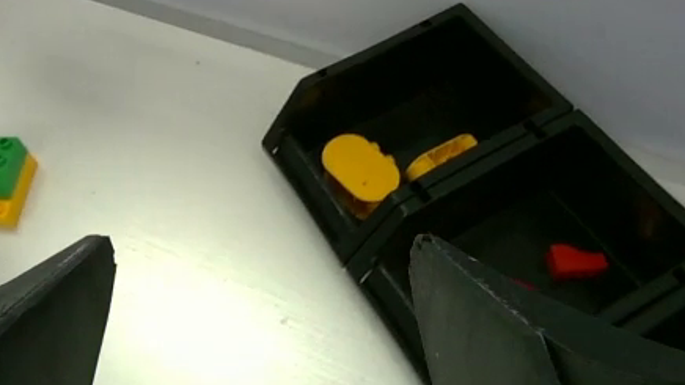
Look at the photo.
1. Drag the red lego near (569, 263) horizontally toward the nearest side edge of the frame. Which of its sides is at the back, left or right?
left
2. Which way could the square green plastic brick near (0, 157) slide in the image and risk hitting the red lego near (569, 263), right or left?
right
3. Should a hand pushing the square green plastic brick near (0, 157) toward the gripper rest on its left side, camera's view?
yes
